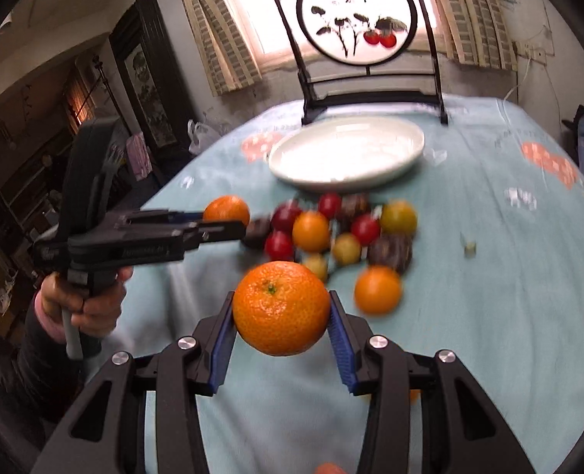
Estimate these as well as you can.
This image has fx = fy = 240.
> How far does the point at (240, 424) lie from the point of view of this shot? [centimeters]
Around 13.4 cm.
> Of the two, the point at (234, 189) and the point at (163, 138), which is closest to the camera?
The point at (234, 189).
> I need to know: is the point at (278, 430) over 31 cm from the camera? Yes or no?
No.
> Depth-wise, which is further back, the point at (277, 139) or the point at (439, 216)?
The point at (277, 139).
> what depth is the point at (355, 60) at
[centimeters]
Around 44.3 cm.
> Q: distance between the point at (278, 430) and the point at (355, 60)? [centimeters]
Around 66.8 cm.
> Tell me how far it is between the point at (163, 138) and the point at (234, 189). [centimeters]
Around 162.3 cm.
